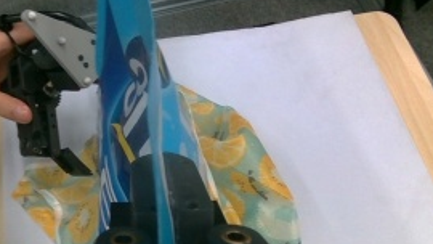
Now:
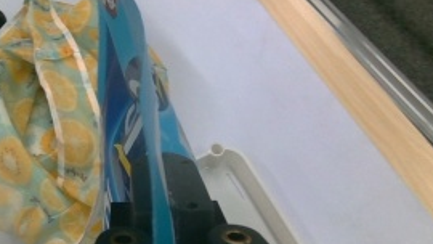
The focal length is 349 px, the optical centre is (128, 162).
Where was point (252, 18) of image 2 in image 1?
[406, 172]
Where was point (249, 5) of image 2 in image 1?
[405, 154]
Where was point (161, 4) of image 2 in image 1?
[299, 121]
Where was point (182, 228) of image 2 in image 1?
on the gripper
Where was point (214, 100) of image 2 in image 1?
out of view
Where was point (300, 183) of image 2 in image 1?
out of view
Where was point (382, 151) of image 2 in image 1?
out of view
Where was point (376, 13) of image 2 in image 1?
out of view
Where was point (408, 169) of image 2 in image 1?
out of view
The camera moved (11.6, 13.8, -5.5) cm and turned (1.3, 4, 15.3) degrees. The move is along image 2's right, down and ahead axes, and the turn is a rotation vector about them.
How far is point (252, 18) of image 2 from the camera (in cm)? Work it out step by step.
Match in image 1: (406, 172)
Lens distortion: small
Without the rotation = (406, 172) rotated by (-1.3, -4, -15.3) degrees = (362, 112)
Disparity in x = 362 - 252 = 110 px
Pixels from centre = 362 - 128 = 234 px
Depth = (focal length * move right - pixels from centre * move ahead) / disparity = (349 * 11.6 - 234 * (-5.5)) / 110 = (4048.4 - (-1287)) / 110 = 5335.4 / 110 = 48.5 cm
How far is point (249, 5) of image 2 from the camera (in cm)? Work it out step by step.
Match in image 1: (405, 154)
Lens distortion: small
Without the rotation = (405, 154) rotated by (-1.3, -4, -15.3) degrees = (357, 96)
Disparity in x = 357 - 249 = 108 px
Pixels from centre = 357 - 128 = 229 px
Depth = (focal length * move right - pixels from centre * move ahead) / disparity = (349 * 11.6 - 229 * (-5.5)) / 108 = (4048.4 - (-1259.5)) / 108 = 5307.9 / 108 = 49.1 cm
